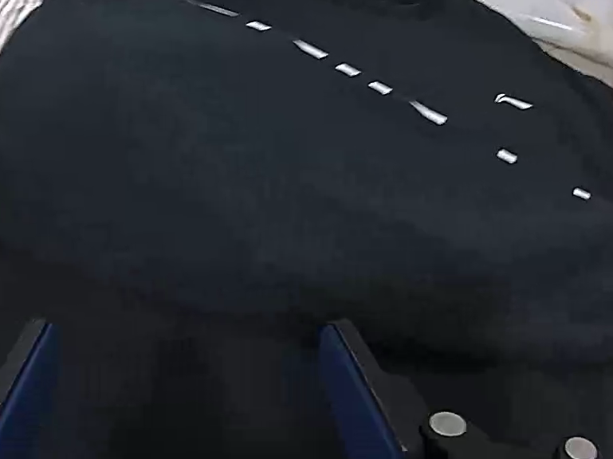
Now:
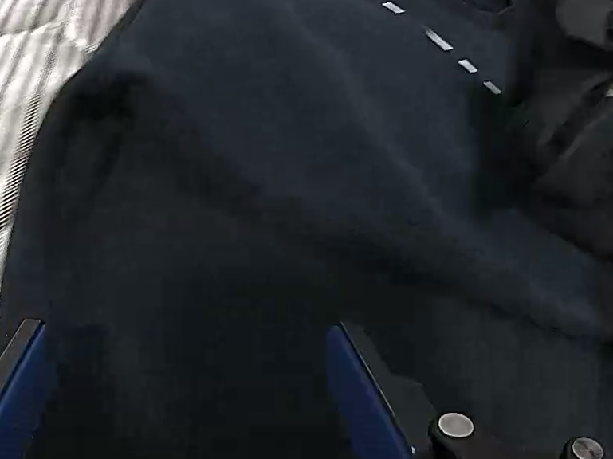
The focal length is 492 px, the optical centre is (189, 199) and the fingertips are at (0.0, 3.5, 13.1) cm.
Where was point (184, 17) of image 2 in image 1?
[8, 91]
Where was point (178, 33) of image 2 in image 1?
out of view
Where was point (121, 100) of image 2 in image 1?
out of view
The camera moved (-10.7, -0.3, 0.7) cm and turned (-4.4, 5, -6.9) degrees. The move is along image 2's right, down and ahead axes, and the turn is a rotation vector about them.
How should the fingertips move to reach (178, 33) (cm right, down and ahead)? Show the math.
Same point in image 1: out of view, so can't triangulate
Depth ≈ 21.8 cm
Right of the camera ≈ -0.5 cm
Down from the camera ≈ -7.6 cm
From the fingertips = (right, down, depth) - fingertips = (-0.5, -7.6, 21.8) - (0.0, 3.5, 13.1) = (-0.5, -11.1, 8.7) cm
Would closing now pinch that exact spot? no
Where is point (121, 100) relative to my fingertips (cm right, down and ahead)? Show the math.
Same point in image 1: out of view, so can't triangulate
Depth ≈ 18.6 cm
Right of the camera = (x - centre x) · depth / focal length = (121 - 189) · 18.6 / 492 = -2.6 cm
Down from the camera = (y - centre y) · depth / focal length = (100 - 199) · 18.6 / 492 = -3.7 cm
From the fingertips = (right, down, depth) - fingertips = (-2.6, -3.7, 18.6) - (0.0, 3.5, 13.1) = (-2.6, -7.2, 5.5) cm
Would closing now pinch that exact spot? no
